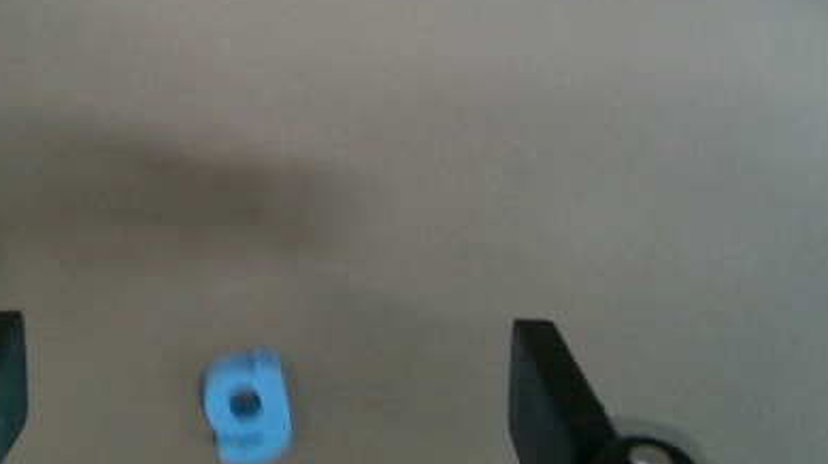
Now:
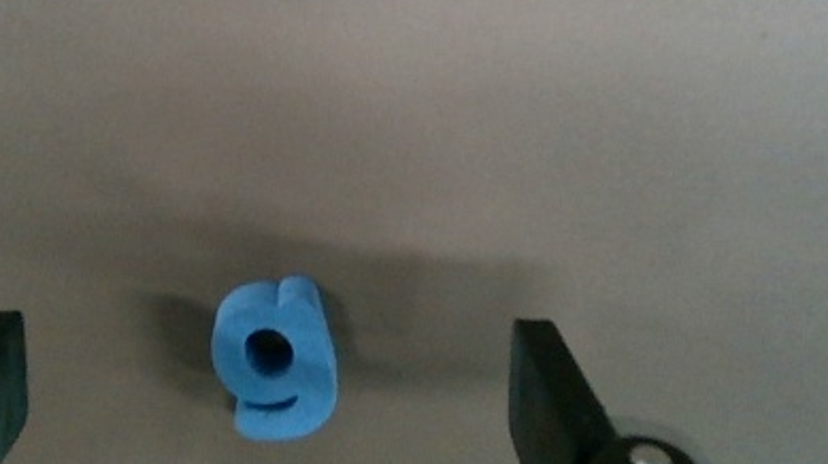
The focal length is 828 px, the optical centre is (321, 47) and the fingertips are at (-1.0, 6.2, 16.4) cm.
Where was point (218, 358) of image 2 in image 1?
[208, 408]
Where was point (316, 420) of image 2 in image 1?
[276, 451]
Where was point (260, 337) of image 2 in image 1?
[239, 393]
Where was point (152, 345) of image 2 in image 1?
[161, 399]
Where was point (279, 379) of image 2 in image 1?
[251, 423]
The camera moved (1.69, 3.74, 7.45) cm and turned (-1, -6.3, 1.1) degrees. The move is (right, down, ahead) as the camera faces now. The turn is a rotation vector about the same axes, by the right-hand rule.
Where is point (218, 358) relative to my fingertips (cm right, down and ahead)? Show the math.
Same point in image 1: (208, 408)
Lens distortion: small
With the camera's turn undone = (208, 408) rotated by (1, 6.3, -1.1) degrees = (307, 389)
Shift in x = 307 − 218 = 89 px
Pixels from centre = 307 − 321 = -14 px
Depth = (focal length × move right − pixels from centre × move ahead) / shift = (828 × 1.69 − (-14) × 7.45) / 89 = (1399.32 − (-104.3)) / 89 = 1503.62 / 89 = 16.9 cm
Right of the camera = (x − centre x) × depth / focal length = (218 − 321) × 16.9 / 828 = -2.1 cm
Down from the camera = (y − centre y) × depth / focal length = (358 − 47) × 16.9 / 828 = 6.3 cm
Offset = (right, down, depth) − fingertips = (-2.1, 6.3, 16.9) − (-1.0, 6.2, 16.4) = (-1.1, 0.1, 0.5) cm
If I closed now, would that point be between the fingertips? yes
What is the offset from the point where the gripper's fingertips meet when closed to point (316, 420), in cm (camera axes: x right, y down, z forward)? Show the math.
Same point in image 1: (276, 451)
Lens distortion: small
With the camera's turn undone = (276, 451) rotated by (1, 6.3, -1.1) degrees = (375, 433)
Shift in x = 375 − 316 = 59 px
Pixels from centre = 375 − 321 = 54 px
Depth = (focal length × move right − pixels from centre × move ahead) / shift = (828 × 1.69 − 54 × 7.45) / 59 = (1399.32 − 402.3) / 59 = 997.02 / 59 = 16.9 cm
Right of the camera = (x − centre x) × depth / focal length = (316 − 321) × 16.9 / 828 = -0.1 cm
Down from the camera = (y − centre y) × depth / focal length = (420 − 47) × 16.9 / 828 = 7.6 cm
Offset = (right, down, depth) − fingertips = (-0.1, 7.6, 16.9) − (-1.0, 6.2, 16.4) = (0.9, 1.4, 0.5) cm
If I closed now, would that point be between the fingertips? maybe
